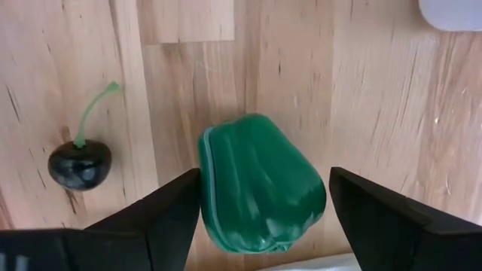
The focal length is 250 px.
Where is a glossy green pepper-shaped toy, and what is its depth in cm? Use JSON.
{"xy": [258, 184], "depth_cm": 9.0}
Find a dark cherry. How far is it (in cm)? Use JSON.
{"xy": [79, 163], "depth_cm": 10.9}
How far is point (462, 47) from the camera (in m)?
0.106
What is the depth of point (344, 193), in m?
0.092
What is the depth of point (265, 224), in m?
0.085
